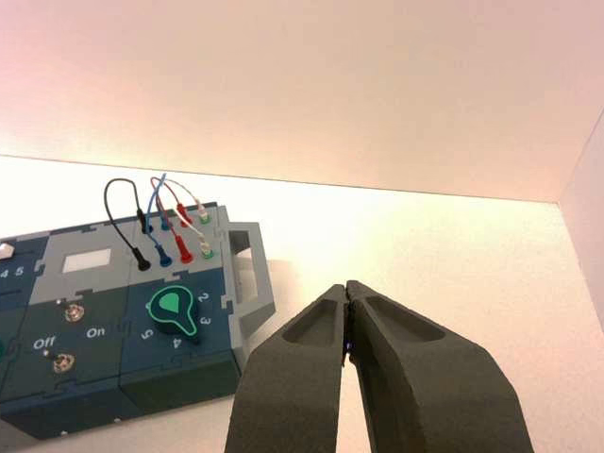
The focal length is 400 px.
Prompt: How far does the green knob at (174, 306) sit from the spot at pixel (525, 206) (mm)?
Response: roughly 515 millimeters

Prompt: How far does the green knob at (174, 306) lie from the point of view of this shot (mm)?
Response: roughly 381 millimeters

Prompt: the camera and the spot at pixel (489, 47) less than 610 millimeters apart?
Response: yes

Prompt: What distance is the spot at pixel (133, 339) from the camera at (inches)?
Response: roughly 15.0 inches

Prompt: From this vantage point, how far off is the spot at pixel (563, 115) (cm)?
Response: roughly 49.1 centimeters

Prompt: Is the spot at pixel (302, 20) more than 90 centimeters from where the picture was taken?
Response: no

